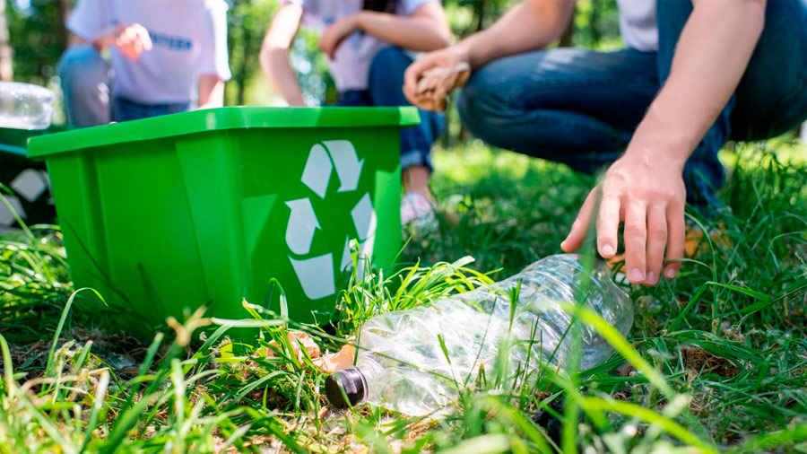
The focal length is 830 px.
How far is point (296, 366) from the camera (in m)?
0.804
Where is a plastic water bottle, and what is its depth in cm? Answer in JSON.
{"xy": [479, 336], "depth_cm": 86.0}
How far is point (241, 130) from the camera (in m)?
0.860
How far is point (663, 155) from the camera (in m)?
0.850
